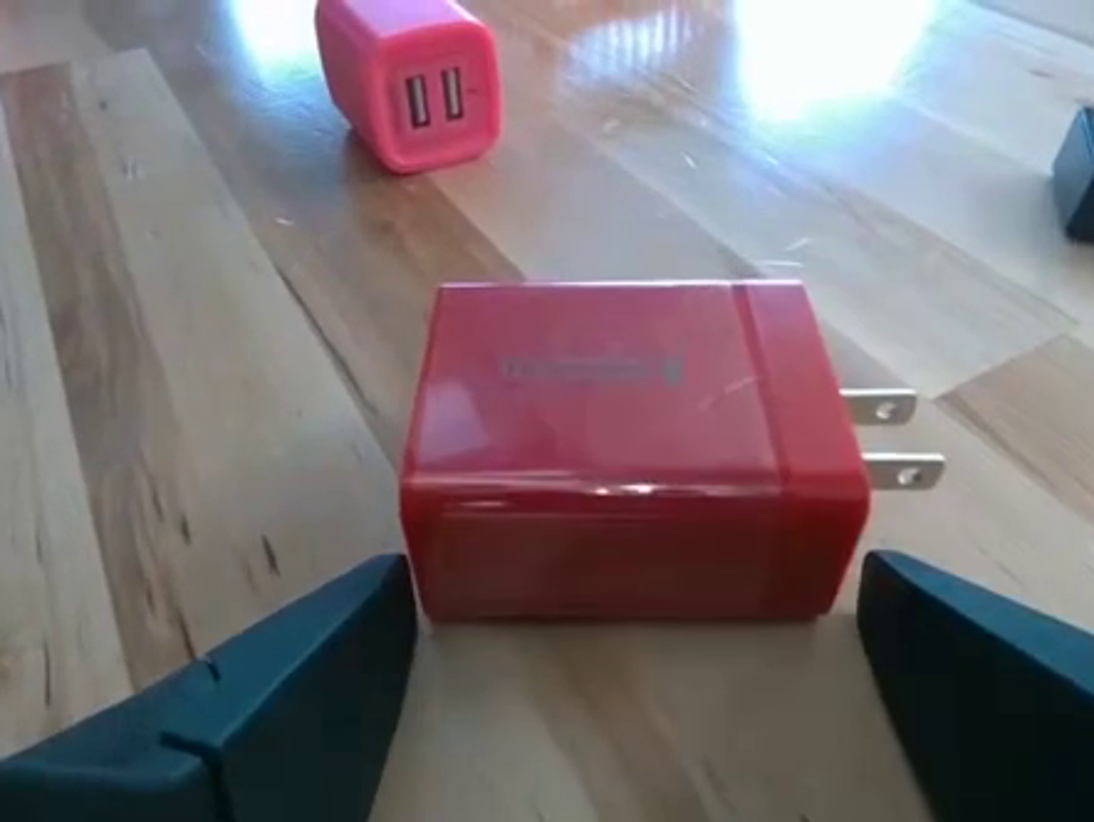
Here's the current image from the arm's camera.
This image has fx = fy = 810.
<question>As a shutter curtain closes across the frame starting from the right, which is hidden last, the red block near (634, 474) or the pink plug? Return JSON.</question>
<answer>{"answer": "the pink plug"}</answer>
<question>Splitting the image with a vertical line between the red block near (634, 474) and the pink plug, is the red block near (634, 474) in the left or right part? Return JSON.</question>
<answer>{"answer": "right"}</answer>
